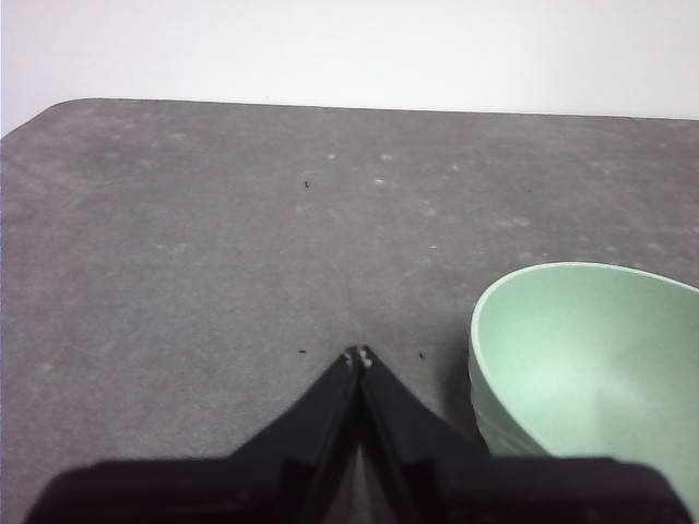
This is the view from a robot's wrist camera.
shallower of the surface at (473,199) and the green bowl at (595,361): the green bowl at (595,361)
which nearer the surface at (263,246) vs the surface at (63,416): the surface at (63,416)
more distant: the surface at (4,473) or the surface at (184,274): the surface at (184,274)
